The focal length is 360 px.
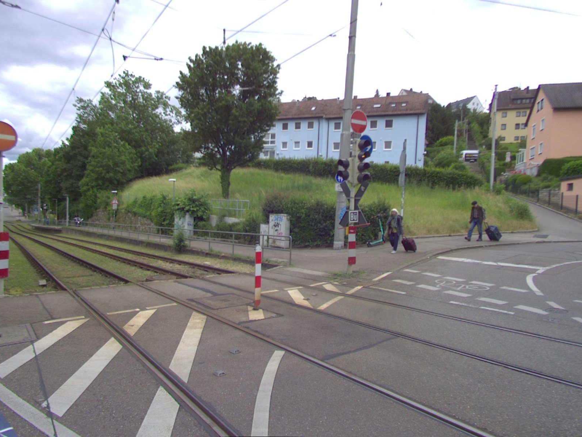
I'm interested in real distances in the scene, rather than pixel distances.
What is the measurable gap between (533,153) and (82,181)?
5915 cm

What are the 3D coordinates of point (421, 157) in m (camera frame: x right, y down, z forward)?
(16.34, -7.49, 47.32)

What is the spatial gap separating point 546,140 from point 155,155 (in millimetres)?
52823

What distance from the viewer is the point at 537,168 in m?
47.4

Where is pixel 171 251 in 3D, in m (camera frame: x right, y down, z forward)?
(-6.26, 1.68, 18.51)

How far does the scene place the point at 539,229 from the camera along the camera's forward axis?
68.6 feet

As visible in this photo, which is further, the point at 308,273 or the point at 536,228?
the point at 536,228

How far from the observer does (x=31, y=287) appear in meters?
8.63

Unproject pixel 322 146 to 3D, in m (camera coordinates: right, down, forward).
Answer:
(4.37, -9.94, 52.21)

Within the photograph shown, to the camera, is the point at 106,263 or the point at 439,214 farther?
the point at 439,214

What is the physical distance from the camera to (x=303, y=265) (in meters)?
11.6

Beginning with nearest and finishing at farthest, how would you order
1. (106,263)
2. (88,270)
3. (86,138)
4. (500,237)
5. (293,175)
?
1. (88,270)
2. (106,263)
3. (500,237)
4. (293,175)
5. (86,138)

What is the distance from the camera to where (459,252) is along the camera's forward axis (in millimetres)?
13550

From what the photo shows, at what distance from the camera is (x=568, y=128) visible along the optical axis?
140 ft

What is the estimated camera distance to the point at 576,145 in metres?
42.5

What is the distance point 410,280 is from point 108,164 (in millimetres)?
45933

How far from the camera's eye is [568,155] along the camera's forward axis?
42.7 meters

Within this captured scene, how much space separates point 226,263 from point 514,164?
179ft

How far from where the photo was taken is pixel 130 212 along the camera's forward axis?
34.6m

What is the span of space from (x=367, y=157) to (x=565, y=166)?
1351 inches

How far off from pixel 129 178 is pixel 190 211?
31.4 metres

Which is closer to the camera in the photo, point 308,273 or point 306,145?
point 308,273

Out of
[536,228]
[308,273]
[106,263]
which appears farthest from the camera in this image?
[536,228]
